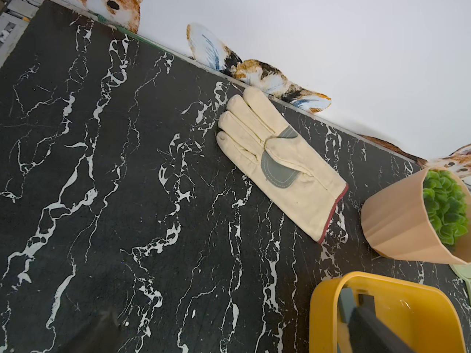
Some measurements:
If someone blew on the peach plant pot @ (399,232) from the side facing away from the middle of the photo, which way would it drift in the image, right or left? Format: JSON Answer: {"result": "left"}
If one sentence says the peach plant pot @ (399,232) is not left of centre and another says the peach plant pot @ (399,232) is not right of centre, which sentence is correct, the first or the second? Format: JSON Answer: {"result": "the first"}
